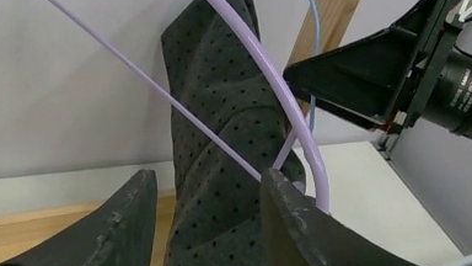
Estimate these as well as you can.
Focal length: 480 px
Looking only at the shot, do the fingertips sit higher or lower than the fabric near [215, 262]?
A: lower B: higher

B

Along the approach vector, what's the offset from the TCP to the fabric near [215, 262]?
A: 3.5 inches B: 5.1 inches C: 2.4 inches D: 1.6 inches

A

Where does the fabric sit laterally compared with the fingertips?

0.2 inches right

